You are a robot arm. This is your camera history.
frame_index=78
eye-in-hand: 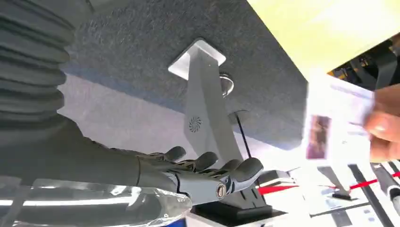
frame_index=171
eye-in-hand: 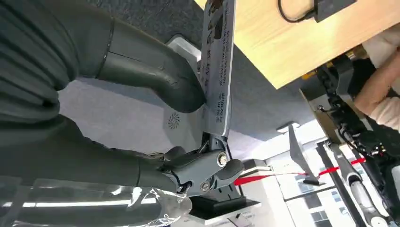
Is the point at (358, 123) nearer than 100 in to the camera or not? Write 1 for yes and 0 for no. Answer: 1
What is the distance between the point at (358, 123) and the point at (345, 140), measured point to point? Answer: 6.7 in
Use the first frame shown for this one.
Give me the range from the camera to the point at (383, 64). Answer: 26.3 in
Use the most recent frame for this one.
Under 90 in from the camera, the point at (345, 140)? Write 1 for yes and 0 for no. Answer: 1
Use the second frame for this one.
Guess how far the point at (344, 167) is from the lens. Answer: 60.1 in
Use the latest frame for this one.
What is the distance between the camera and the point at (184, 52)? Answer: 54.0 in
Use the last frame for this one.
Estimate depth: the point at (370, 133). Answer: 56.9 in
